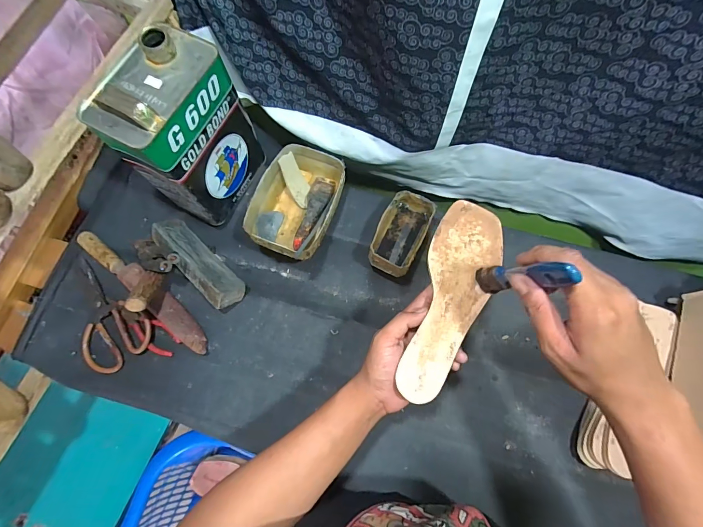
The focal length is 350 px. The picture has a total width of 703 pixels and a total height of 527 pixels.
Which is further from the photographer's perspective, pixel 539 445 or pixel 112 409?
pixel 112 409

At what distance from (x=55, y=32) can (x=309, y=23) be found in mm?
606

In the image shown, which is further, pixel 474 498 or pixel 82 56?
pixel 82 56

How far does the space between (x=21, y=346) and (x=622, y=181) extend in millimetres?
1138

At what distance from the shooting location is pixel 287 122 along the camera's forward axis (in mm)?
739

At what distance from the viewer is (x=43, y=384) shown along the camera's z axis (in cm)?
59.6

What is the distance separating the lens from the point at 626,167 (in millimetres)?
665

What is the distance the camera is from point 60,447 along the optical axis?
77.7 centimetres

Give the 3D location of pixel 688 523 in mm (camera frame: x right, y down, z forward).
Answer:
(242, 187, 253)

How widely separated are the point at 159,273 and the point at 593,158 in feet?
2.604

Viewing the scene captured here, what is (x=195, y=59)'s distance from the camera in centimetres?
43.7

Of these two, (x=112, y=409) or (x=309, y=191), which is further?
(x=112, y=409)

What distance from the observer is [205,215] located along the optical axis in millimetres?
600

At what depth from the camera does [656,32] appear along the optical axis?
45.0cm

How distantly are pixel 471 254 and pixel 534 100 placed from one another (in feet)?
1.181

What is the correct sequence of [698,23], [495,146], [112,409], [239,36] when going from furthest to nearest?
1. [112,409]
2. [495,146]
3. [239,36]
4. [698,23]

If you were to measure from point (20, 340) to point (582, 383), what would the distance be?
0.784 metres

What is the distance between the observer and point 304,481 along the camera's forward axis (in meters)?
0.361

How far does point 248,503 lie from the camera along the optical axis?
34.0 cm

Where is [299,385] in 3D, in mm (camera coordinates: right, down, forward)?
(-81, 192, 553)

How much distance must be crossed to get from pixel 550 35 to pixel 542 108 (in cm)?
14.1

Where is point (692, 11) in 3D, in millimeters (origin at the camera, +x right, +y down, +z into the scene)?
(404, -299, 418)

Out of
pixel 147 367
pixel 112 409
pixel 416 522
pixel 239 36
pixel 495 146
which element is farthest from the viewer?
pixel 112 409
